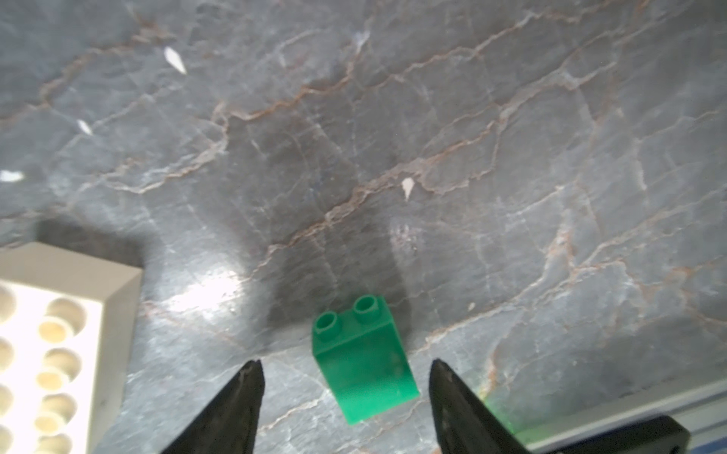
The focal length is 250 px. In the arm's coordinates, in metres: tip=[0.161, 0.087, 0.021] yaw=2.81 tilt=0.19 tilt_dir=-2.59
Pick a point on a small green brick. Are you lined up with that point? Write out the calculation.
Small green brick: at (364, 358)
Going straight down, the gripper lands at: (351, 372)
Gap right in the picture ≈ 0.004 m
Gap up in the picture ≈ 0.006 m
Picture right, in the arm's axes = (cos(yaw), sin(yaw)) = (cos(2.81), sin(2.81)) = (-0.946, 0.326)
Picture up, in the arm's axes = (-sin(yaw), cos(yaw)) = (-0.326, -0.946)
Move = gap right · picture right + gap up · picture up = 0.004 · (-0.946, 0.326) + 0.006 · (-0.326, -0.946) = (-0.006, -0.004) m
Goal = tip + move = (0.161, 0.087) + (-0.006, -0.004) = (0.155, 0.083) m
Length of the move = √((-0.006)² + (-0.004)²) = 0.007 m
Lined up (within 0.02 m)? 0.007 < 0.02, so yes
